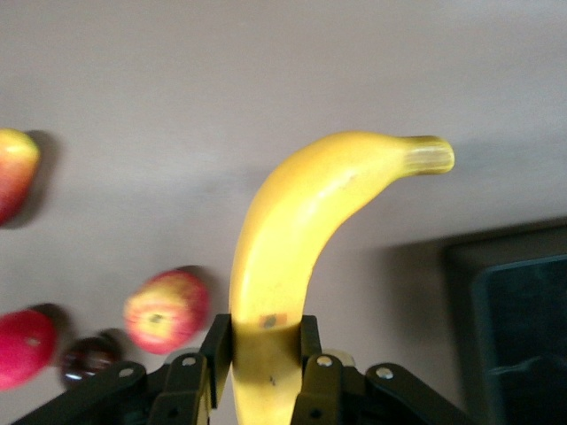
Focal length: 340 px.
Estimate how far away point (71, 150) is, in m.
0.356
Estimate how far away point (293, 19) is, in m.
0.319
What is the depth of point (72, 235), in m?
0.369
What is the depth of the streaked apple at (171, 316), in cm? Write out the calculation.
Real size ≈ 6.7 cm
Opposite edges: (143, 284), (191, 338)
Size in pixels = √((191 − 143)² + (338 − 284)²) = 72 px
Depth = focal length × real size / size in pixels = 340 × 6.7 / 72 = 31.6 cm
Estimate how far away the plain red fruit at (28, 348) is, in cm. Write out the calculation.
Real size ≈ 6.9 cm
Opposite edges: (28, 309), (28, 379)
Size in pixels = 379 − 309 = 70 px
Depth = focal length × real size / size in pixels = 340 × 6.9 / 70 = 33.5 cm
